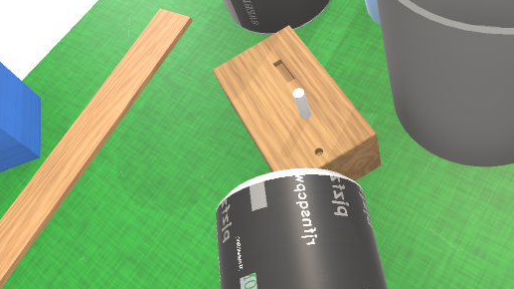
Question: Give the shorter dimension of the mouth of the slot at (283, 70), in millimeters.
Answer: Around 5mm

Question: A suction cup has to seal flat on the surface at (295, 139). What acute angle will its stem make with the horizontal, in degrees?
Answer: Around 90 deg

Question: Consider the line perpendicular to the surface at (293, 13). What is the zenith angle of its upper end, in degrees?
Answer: Around 90 deg

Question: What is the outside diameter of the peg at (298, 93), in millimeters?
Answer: Around 5mm

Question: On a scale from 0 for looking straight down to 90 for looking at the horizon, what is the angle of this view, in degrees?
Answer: Around 32 deg

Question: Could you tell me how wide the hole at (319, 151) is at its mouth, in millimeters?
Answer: Around 4mm

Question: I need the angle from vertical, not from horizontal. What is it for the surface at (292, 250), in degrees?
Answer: Around 84 deg

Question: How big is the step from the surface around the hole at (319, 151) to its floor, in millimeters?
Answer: Around 4mm

